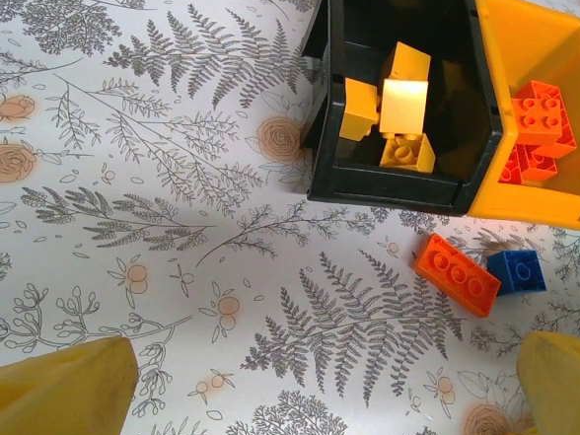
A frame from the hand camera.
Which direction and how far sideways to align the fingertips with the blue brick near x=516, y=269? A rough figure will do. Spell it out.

Fourteen centimetres to the right.

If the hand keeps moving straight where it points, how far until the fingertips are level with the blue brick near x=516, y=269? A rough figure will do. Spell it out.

Seventeen centimetres.

